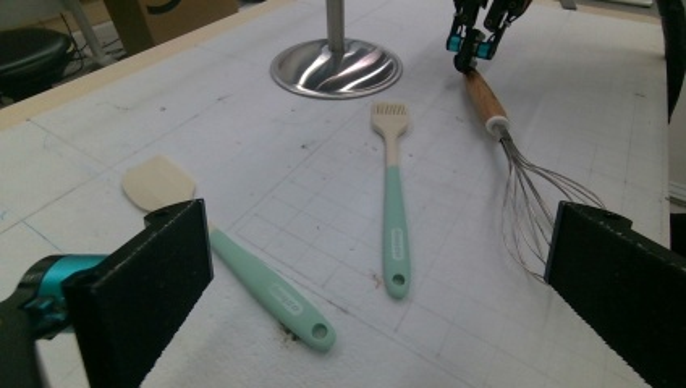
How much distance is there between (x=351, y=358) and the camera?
17.6 centimetres

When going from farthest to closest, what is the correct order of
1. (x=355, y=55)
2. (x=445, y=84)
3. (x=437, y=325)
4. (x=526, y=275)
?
(x=355, y=55) > (x=445, y=84) > (x=526, y=275) > (x=437, y=325)

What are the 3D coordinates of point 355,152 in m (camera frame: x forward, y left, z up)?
(0.290, -0.010, 0.034)

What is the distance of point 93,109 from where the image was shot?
34.0cm

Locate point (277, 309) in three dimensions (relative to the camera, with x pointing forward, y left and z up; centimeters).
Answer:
(18.8, 3.5, -6.2)

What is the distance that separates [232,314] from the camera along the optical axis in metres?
0.191

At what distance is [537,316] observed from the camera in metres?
0.191

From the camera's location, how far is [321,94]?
0.349 m

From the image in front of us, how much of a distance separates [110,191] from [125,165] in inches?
1.16

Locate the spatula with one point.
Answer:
(235, 261)

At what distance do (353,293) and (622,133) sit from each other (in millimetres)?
286

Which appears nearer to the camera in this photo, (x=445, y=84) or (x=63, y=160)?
(x=63, y=160)

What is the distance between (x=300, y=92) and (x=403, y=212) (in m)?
0.183

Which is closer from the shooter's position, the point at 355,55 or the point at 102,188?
the point at 102,188

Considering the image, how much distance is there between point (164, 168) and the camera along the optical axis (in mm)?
276

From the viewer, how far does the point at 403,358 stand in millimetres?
175

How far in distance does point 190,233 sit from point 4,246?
0.765 feet

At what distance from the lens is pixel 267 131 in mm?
311
